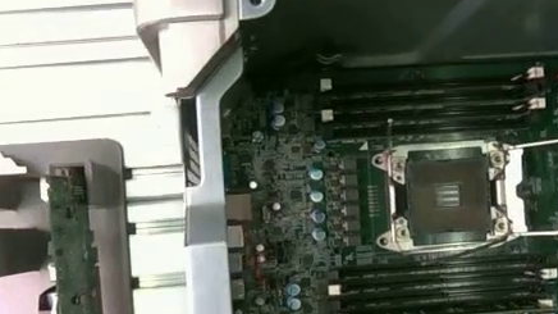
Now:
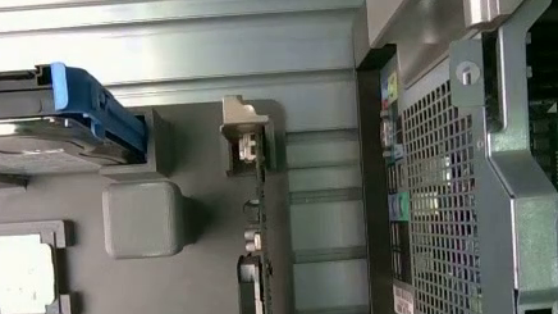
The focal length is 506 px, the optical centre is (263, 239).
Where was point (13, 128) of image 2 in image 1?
out of view
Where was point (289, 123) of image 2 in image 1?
[129, 160]
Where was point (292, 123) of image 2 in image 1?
[132, 160]
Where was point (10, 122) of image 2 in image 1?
out of view
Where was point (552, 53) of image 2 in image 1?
[361, 96]
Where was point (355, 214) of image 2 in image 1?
hidden
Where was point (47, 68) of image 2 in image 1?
out of view
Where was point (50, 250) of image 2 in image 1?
out of view
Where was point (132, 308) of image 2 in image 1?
out of view
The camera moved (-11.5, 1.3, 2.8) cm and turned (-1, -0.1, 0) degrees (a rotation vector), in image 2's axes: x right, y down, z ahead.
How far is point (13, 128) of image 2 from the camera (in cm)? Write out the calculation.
Match in image 1: out of view, so can't triangulate
Depth by eye ≈ 18.1 cm
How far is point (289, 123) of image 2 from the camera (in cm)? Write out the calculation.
Match in image 1: (129, 160)
Lens distortion: small
With the camera's turn undone = (129, 160) rotated by (1, 0.1, 0) degrees = (130, 151)
Shift in x = 130 − 289 = -159 px
Pixels from centre = 130 − 263 = -133 px
Depth = (focal length × move right − pixels from centre × move ahead) / shift = (506 × (-11.5) − (-133) × 2.8) / (-159) = (-5819 − (-372.4)) / (-159) = -5446.6 / (-159) = 34.3 cm
